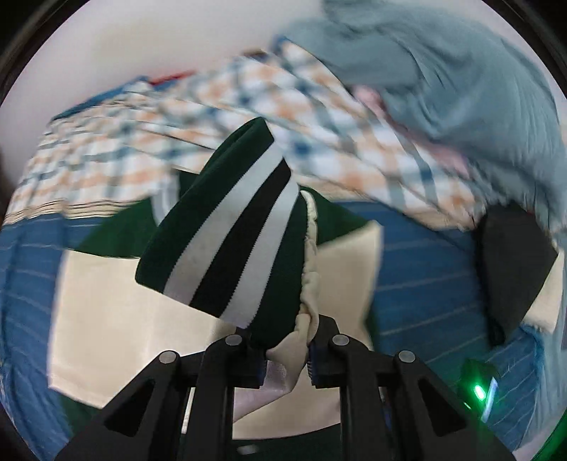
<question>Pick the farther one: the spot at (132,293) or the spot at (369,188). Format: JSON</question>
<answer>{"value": "spot at (369,188)"}</answer>
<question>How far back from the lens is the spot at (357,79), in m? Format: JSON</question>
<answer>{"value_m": 0.368}</answer>
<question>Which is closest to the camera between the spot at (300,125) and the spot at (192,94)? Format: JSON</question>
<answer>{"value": "spot at (300,125)"}</answer>
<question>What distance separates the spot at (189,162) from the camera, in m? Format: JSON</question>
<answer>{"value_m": 0.359}</answer>
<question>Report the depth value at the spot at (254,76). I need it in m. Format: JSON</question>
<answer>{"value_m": 0.386}</answer>
